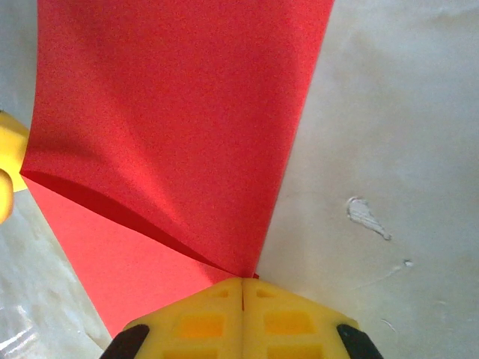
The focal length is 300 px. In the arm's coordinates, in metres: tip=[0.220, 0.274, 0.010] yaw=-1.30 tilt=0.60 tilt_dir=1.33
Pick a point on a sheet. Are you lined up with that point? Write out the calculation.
Sheet: at (172, 112)
Spot straight below the gripper: (241, 293)
Offset right in the image ≈ -0.023 m
Offset up in the image ≈ 0.056 m
Image right, in the arm's axes = (cos(yaw), sin(yaw)) = (cos(-1.30), sin(-1.30)) = (0.267, -0.964)
Image up, in the arm's axes = (-sin(yaw), cos(yaw)) = (0.964, 0.267)
Move = offset right × image right + offset up × image up = -0.023 × (0.267, -0.964) + 0.056 × (0.964, 0.267) = (0.048, 0.037) m
Goal = tip + move = (0.220, 0.274) + (0.048, 0.037) = (0.268, 0.311) m
Length of the move = √(0.048² + 0.037²) = 0.061 m
Lined up (within 0.02 m)? 0.061 ≥ 0.02, so no
